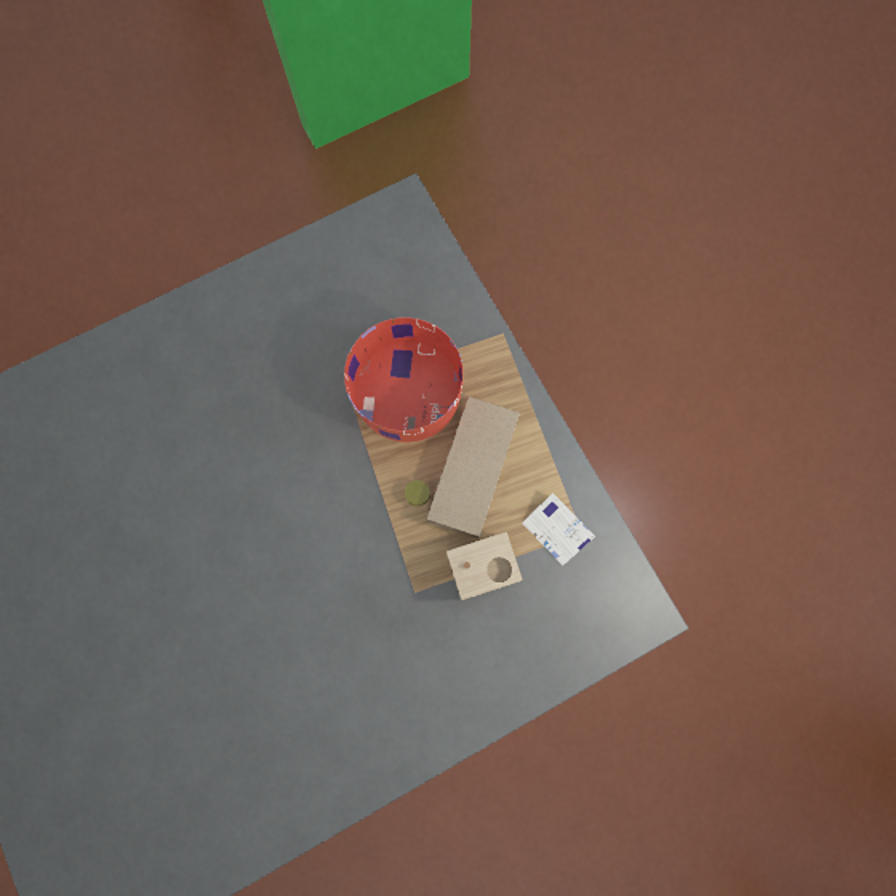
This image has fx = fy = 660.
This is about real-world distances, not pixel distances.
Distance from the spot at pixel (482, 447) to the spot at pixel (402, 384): 7.1 inches
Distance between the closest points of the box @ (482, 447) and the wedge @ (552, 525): 2.3 inches
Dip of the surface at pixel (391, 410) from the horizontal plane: 0 deg
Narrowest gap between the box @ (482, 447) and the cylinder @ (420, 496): 0.4 inches
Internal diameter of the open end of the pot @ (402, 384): 7.2 inches
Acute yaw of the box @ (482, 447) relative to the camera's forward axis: 20 deg
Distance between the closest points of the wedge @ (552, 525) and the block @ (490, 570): 1.5 inches
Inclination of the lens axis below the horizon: 78 deg
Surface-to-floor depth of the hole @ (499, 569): 0.9 inches
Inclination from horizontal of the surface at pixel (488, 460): 0 deg
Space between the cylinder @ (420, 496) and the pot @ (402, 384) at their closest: 2.6 inches
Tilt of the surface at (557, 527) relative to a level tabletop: 28 deg
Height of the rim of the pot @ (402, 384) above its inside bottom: 3.6 inches
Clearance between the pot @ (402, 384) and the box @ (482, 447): 0.5 inches
